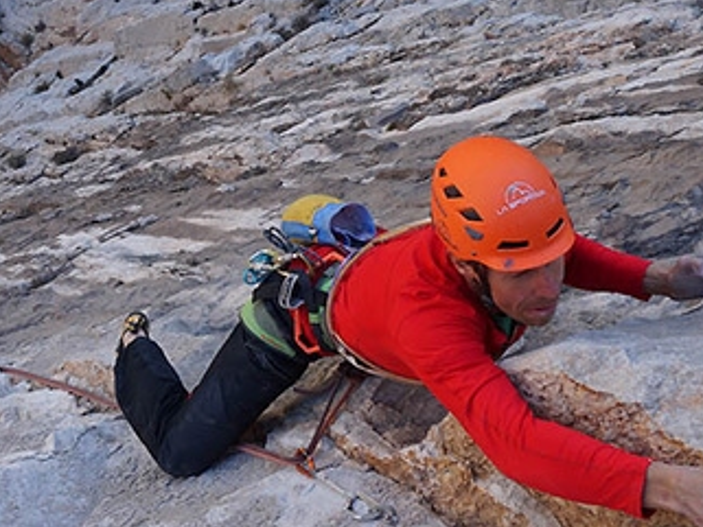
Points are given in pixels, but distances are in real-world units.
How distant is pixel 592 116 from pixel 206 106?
23.9ft

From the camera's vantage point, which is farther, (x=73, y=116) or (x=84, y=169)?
(x=73, y=116)

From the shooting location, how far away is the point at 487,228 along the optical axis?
279 centimetres

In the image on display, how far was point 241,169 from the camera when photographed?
981cm

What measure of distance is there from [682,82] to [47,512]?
5737mm

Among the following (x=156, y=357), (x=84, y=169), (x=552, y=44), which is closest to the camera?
(x=156, y=357)

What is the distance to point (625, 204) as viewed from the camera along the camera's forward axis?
570 centimetres

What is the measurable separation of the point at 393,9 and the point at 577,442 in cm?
1192

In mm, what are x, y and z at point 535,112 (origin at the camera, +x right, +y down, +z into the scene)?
(1426, -1195, 8177)

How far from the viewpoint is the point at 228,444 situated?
379cm

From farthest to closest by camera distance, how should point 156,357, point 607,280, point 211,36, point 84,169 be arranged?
point 211,36 → point 84,169 → point 156,357 → point 607,280

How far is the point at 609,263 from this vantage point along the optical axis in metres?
3.49

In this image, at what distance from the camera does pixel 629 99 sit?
7609 mm

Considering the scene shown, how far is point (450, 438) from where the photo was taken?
10.4 ft

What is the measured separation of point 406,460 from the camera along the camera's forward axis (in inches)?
131

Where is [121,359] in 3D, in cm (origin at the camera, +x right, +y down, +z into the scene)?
(-104, 44, 434)

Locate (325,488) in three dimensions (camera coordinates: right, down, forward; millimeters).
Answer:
(-96, 775, 3369)

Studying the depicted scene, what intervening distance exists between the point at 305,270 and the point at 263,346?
334 millimetres

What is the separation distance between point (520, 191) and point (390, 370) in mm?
866

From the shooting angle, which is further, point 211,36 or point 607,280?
point 211,36

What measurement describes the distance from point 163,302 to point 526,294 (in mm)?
3884

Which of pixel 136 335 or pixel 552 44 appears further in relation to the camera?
pixel 552 44

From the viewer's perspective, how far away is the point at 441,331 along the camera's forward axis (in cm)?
286
